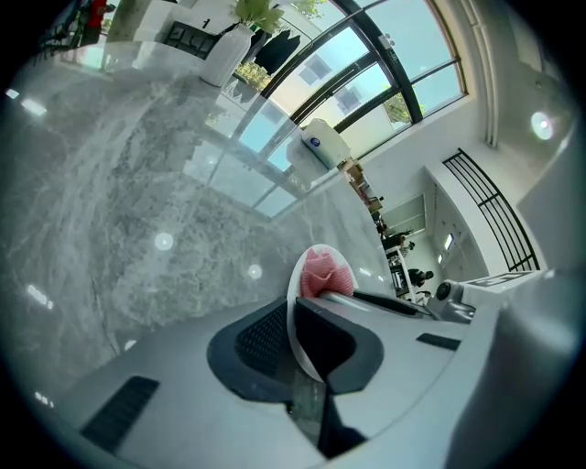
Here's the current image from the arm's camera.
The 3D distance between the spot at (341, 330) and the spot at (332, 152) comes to 417 mm.
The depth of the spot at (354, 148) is 2885 mm.
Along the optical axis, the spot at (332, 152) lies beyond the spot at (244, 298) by 272 mm.
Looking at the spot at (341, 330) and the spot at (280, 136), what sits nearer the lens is the spot at (341, 330).
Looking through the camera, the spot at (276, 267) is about 119 mm away.
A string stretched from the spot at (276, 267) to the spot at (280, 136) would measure 268 mm.
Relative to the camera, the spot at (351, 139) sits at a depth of 2712 mm.
